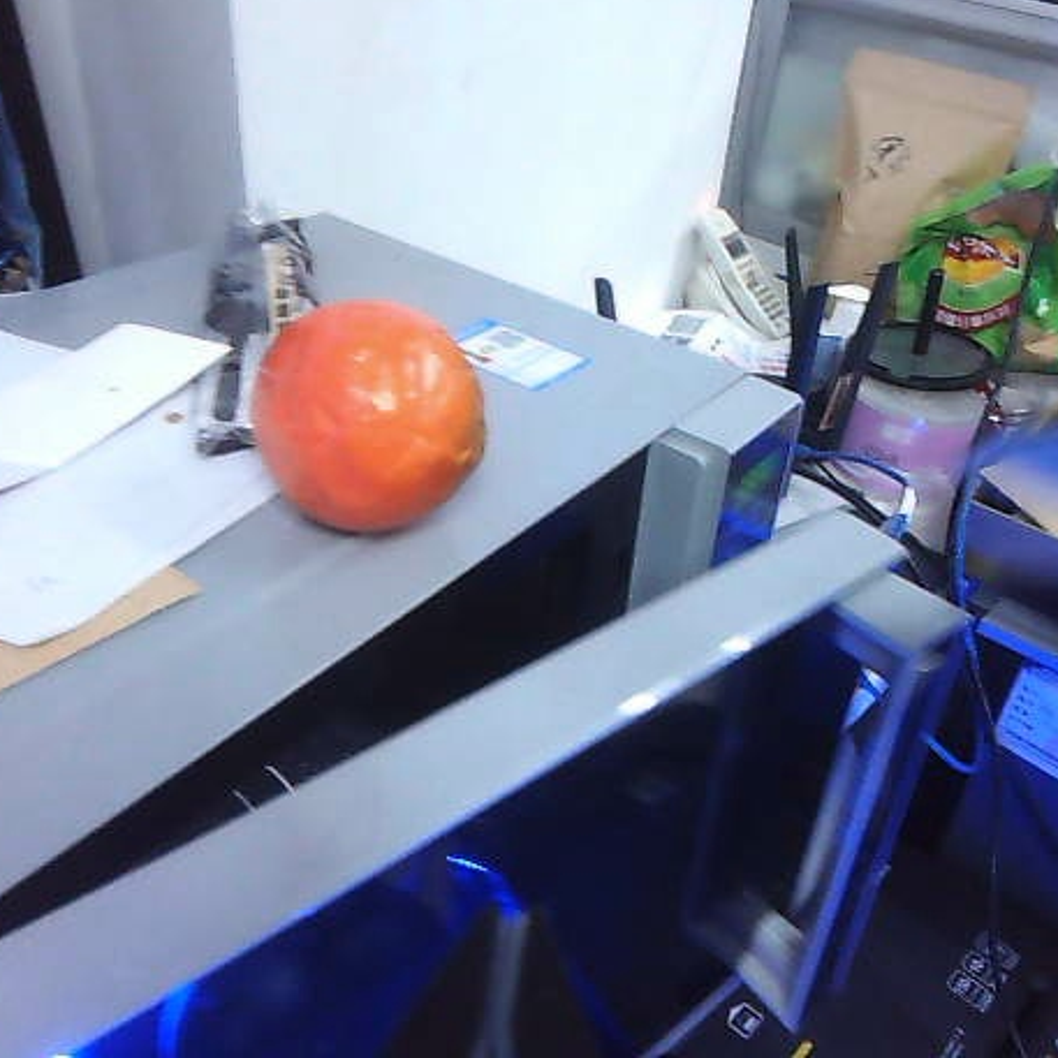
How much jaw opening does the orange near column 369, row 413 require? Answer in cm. It measures about 7.4 centimeters.
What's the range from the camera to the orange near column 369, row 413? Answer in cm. Roughly 32.2 centimeters from the viewpoint.
